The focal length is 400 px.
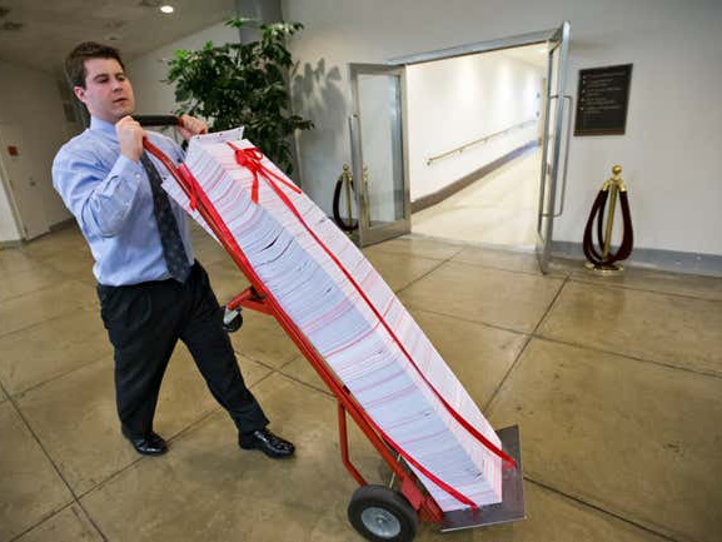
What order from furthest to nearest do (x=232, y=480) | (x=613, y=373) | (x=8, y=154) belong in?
(x=8, y=154)
(x=613, y=373)
(x=232, y=480)

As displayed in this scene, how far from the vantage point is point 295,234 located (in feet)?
3.52

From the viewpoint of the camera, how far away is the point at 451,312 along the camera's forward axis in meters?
3.12

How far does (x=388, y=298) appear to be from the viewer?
1.30 metres

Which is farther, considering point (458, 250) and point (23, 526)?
point (458, 250)

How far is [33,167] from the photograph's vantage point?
7.12 meters

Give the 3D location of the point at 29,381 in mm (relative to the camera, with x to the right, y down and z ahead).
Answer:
(-2126, 705, 2513)

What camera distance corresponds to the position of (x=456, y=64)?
7.01m

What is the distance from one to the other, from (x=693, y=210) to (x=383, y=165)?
321 cm

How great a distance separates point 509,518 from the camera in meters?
1.28

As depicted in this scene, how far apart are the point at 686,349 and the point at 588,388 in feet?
2.67

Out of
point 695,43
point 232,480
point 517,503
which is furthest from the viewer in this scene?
point 695,43

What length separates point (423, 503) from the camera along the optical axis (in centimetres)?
132

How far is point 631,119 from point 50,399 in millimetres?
4781

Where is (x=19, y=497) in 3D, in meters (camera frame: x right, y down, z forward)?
(-1.44, 0.96, 1.66)

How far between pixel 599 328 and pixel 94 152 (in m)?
2.96

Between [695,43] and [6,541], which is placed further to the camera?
[695,43]

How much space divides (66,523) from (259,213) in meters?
1.50

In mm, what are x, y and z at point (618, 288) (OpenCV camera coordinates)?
(2089, 142, 3367)

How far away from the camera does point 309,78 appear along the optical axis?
544cm

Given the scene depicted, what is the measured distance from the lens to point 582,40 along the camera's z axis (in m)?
3.55

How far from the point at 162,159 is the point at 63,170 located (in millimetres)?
379
